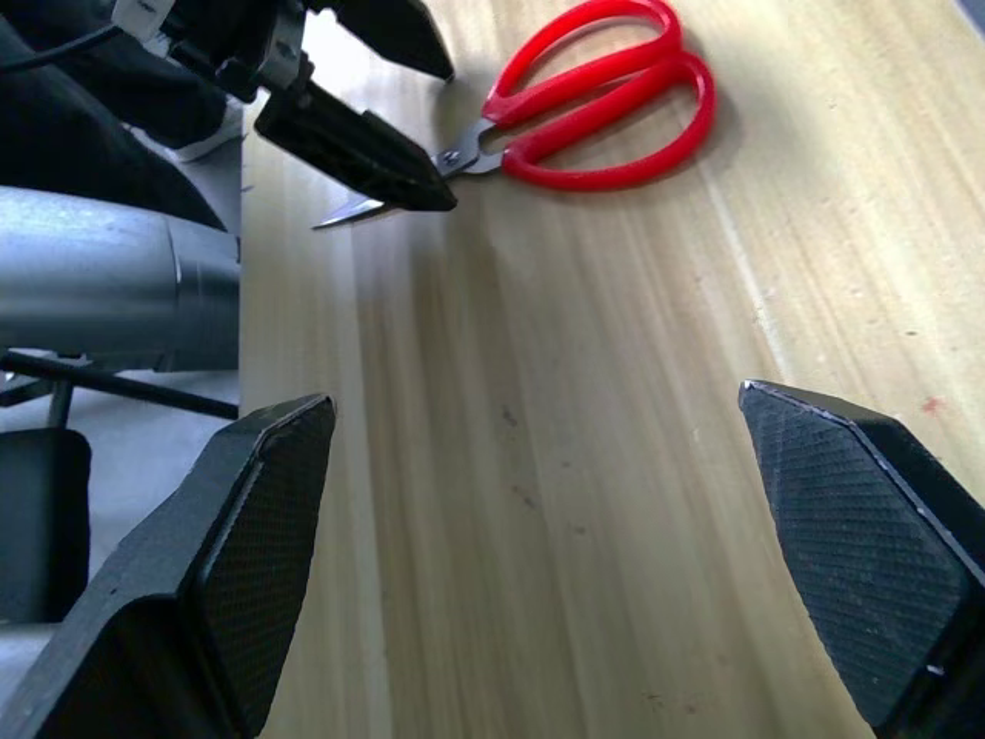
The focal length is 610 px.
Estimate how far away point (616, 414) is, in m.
0.186
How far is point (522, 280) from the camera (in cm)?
21.3
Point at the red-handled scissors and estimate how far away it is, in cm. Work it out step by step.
Pixel: (657, 65)
Opposite edges: (488, 95), (714, 95)
Size in the image = 714 - 488 = 226 px
Real size: about 8.7 cm
Depth = focal length * real size / size in the image = 610 * 8.7 / 226 = 23.5 cm
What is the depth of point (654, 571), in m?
0.167
